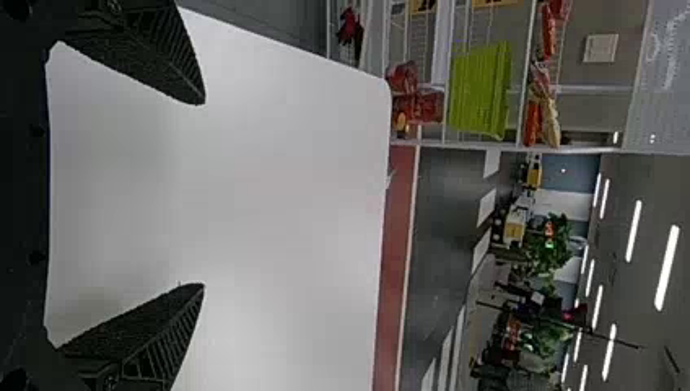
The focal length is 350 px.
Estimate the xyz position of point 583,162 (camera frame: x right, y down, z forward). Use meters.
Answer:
(7.036, -0.942, 10.321)

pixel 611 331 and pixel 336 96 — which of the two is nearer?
pixel 336 96

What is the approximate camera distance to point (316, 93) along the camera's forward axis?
15.14 inches

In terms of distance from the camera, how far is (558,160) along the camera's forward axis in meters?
10.598

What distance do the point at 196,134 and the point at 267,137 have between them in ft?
0.253

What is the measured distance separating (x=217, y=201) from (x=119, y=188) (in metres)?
0.078

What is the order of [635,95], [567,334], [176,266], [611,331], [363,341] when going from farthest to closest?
[567,334] → [611,331] → [635,95] → [363,341] → [176,266]

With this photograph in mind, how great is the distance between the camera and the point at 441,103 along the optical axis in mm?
1482

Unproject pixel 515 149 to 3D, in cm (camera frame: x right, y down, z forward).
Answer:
(62.4, -16.5, 128.9)

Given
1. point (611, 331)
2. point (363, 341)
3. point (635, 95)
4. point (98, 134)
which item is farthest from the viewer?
point (611, 331)

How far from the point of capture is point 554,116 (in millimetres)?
1217

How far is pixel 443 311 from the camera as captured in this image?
468.2 cm

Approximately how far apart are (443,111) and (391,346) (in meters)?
2.380

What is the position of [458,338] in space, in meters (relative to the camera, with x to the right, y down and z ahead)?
(1.856, 2.368, 5.767)

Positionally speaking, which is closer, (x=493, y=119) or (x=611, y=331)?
(x=493, y=119)

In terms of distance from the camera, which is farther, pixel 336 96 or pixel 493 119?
pixel 493 119

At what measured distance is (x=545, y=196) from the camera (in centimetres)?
1040.9

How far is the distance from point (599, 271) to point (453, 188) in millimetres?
7279

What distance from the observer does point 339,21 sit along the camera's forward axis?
5.385 ft

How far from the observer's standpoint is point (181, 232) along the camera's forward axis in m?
0.264

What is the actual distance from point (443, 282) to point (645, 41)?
3.670 meters

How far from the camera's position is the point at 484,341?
767.9cm

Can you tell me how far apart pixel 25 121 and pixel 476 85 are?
1.427 meters
